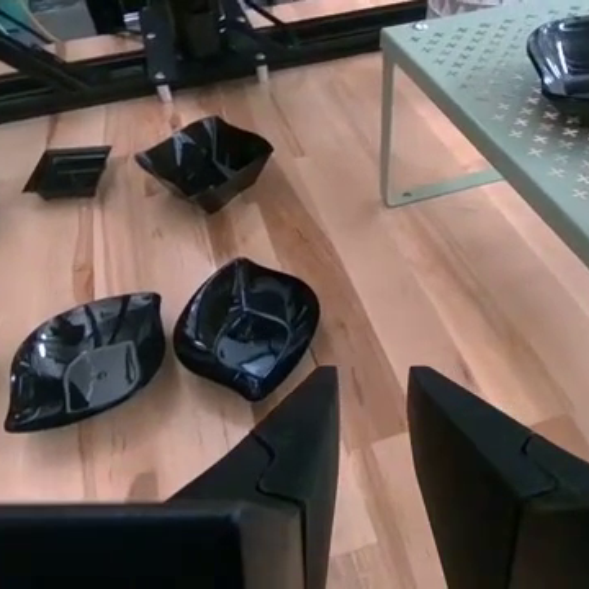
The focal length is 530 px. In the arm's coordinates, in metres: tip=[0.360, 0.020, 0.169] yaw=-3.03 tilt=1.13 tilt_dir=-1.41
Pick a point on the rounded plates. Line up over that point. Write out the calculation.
Rounded plates: pixel (238, 324)
Where the gripper would land: below the picture
Offset right in the picture ≈ -0.081 m
Offset up in the picture ≈ 0.151 m
Picture right, in the arm's axes = (cos(yaw), sin(yaw)) = (cos(-3.03), sin(-3.03)) = (-0.994, -0.111)
Picture up, in the arm's axes = (-sin(yaw), cos(yaw)) = (0.111, -0.994)
Move = offset right × picture right + offset up × picture up = -0.081 × (-0.994, -0.111) + 0.151 × (0.111, -0.994) = (0.097, -0.141) m
Target = tip + move = (0.360, 0.020) + (0.097, -0.141) = (0.457, -0.121) m
Distance to move = √(0.097² + (-0.141)²) = 0.171 m
Lined up before moving (within 0.02 m)? 0.171 ≥ 0.02, so no
